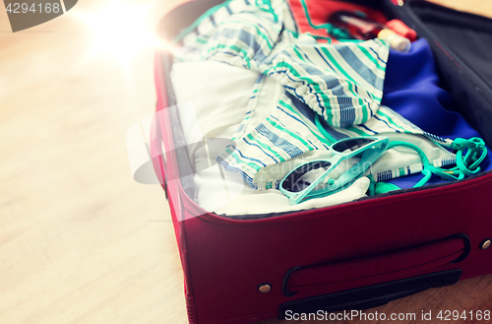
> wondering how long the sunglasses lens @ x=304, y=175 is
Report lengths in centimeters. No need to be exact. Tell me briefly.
close to 6 cm
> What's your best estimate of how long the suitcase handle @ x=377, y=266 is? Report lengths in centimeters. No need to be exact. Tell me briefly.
It comes to about 20 cm.
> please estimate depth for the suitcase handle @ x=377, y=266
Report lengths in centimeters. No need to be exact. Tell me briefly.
Approximately 53 cm.
